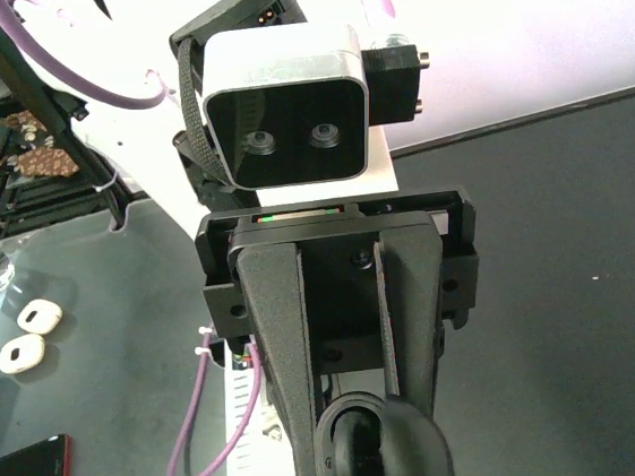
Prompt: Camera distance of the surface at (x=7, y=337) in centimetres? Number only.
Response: 67.9

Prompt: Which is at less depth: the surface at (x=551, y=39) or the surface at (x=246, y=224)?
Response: surface at (x=246, y=224)

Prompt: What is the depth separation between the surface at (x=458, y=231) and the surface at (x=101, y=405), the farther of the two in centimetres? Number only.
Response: 41.8

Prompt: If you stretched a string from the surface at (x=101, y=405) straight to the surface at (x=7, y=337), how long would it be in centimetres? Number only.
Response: 20.4

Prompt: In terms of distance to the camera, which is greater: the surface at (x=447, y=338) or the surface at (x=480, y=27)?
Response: surface at (x=480, y=27)

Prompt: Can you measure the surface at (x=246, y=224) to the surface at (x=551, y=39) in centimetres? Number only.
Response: 67.9

